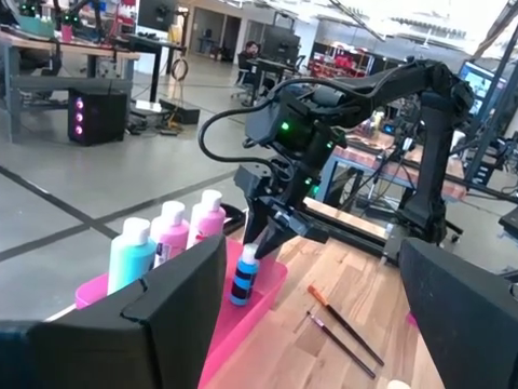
Which way, left or right, should the teal tall bottle at [132, 257] be dragged across the image to reach the tiny blue bottle at [247, 265]?
Answer: right
Looking at the picture, is the tall pink bottle at [208, 215] to the right or to the left of the fingertips?
Answer: left
